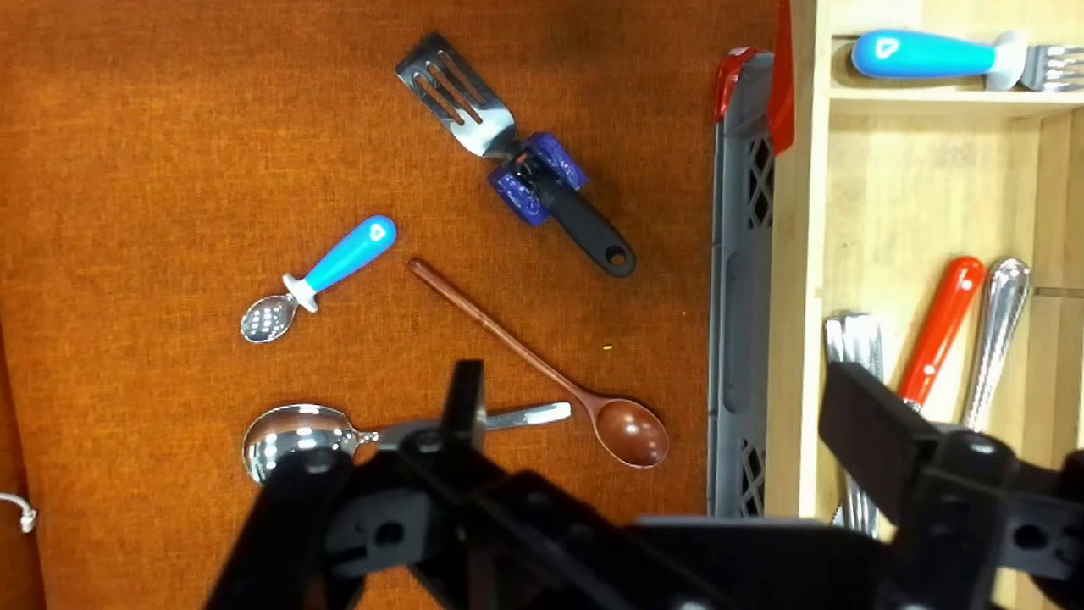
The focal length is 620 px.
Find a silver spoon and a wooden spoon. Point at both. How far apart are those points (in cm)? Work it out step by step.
Silver spoon: pixel (268, 316), depth ≈ 42.8 cm
Wooden spoon: pixel (630, 430), depth ≈ 45.3 cm
Gap across the image ≈ 26.6 cm
Depth gap = 45.3 − 42.8 = 2.5 cm
Distance = √(gap across the image² + depth gap²) = √(26.6² + 2.5²) = 26.7 cm
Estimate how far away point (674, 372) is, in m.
0.468
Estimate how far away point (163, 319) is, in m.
0.436
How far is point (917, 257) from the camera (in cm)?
35.1
